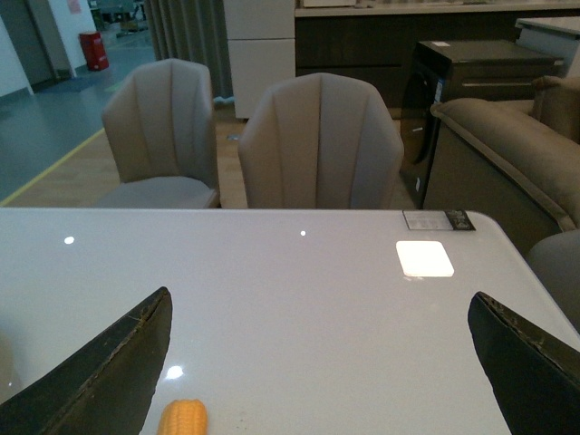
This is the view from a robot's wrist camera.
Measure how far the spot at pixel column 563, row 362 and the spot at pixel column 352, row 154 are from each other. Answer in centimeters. 96.5 centimeters
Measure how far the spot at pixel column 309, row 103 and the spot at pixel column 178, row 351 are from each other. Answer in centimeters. 74.3 centimeters
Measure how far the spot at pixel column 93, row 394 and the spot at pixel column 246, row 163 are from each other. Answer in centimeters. 92.3 centimeters
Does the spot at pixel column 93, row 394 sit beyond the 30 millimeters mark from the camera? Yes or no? yes
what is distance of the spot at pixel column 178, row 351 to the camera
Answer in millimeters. 511 millimeters
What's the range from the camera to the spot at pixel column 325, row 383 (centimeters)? 47.1 centimeters
